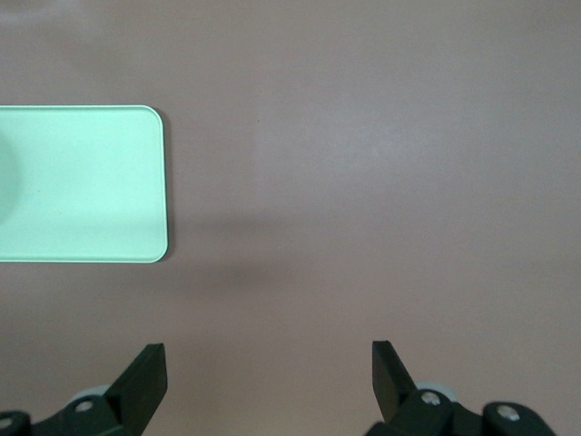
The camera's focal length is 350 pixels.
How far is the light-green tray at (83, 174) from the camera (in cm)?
59.9
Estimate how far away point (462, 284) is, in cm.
60.6
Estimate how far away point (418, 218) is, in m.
0.593
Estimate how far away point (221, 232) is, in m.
0.607
